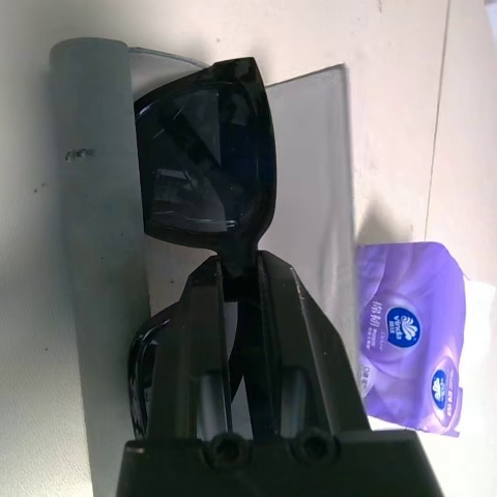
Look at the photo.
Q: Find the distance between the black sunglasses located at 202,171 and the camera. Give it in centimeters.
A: 13 centimeters
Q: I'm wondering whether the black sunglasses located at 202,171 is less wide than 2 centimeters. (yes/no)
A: No
